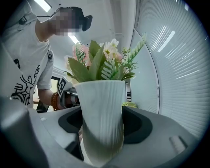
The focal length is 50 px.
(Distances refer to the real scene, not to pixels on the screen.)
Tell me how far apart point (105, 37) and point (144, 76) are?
2281 mm

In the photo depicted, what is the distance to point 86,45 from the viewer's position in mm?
2089

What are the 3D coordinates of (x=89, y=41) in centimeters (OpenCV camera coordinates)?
(-74.9, -201.9, 189.0)

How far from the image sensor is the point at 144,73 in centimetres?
69.5

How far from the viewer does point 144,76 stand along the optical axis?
2.310ft

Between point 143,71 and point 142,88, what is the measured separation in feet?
0.945

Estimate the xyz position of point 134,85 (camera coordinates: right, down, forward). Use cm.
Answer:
(76.8, 4.8, 117.4)

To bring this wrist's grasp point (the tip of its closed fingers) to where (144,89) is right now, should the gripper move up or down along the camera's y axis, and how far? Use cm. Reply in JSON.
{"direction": "down", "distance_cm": 6.4}

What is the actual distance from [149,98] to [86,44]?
10.077 ft

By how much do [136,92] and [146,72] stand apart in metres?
0.553

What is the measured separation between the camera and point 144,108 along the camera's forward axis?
650 millimetres

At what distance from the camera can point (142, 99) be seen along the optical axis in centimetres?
74.7

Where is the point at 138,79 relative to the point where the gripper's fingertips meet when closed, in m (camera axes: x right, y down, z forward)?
(0.724, -0.140, 0.834)

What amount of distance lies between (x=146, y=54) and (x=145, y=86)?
49.5cm

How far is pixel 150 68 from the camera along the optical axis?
53.5 cm

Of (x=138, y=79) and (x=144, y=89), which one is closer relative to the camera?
(x=144, y=89)

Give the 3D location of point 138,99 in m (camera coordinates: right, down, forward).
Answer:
(0.724, 0.345, 0.900)

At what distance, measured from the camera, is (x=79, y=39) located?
68.72 inches

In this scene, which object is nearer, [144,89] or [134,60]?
[144,89]

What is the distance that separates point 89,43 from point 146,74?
8.876ft

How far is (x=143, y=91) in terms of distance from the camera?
2.391 ft

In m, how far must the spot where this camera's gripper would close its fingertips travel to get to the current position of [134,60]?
1.358

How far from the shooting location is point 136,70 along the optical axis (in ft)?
3.299
